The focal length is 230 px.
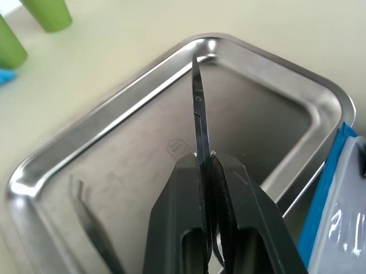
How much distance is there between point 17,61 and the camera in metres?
0.37

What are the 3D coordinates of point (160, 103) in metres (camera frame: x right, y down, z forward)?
(-0.028, -0.041, 0.277)

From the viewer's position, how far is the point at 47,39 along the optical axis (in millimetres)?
429

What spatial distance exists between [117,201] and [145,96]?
12.7 centimetres

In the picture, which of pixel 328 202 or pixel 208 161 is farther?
pixel 328 202

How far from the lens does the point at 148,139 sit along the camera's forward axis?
0.825ft

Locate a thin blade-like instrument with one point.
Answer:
[197,103]

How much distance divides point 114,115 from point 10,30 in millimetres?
252

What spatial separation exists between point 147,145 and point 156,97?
0.07 metres

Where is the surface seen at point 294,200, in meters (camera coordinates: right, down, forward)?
(0.085, 0.049, 0.172)

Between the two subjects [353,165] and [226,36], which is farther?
[226,36]

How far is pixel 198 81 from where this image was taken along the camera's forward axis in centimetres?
12.1

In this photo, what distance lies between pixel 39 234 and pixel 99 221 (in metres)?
0.05

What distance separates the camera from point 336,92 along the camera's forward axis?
212 millimetres

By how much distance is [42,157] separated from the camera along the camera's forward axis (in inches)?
9.36

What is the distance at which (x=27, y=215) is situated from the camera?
211 mm

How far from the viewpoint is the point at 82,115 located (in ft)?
0.84

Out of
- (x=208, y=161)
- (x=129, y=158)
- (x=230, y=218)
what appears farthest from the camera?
(x=129, y=158)
